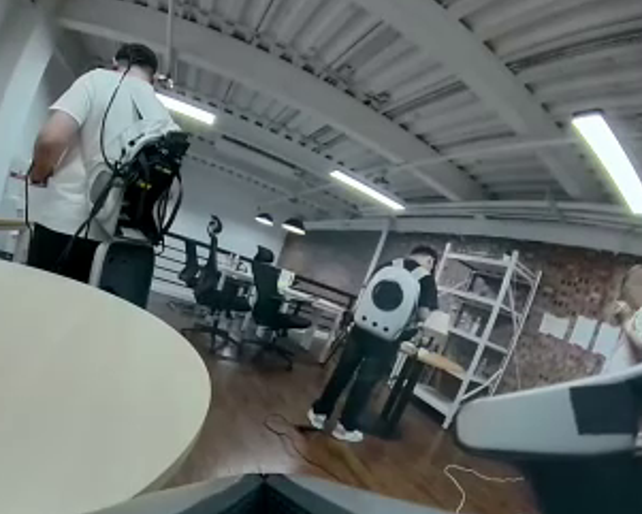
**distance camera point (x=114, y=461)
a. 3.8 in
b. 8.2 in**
b.

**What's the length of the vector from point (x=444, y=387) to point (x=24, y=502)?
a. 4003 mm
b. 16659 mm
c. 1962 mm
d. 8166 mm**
a.

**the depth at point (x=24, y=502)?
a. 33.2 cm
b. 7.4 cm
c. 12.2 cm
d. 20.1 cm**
c.

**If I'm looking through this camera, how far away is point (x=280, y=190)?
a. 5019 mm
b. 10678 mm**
a.

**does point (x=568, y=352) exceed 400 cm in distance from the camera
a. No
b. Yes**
a.

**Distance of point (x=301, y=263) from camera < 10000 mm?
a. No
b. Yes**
b.

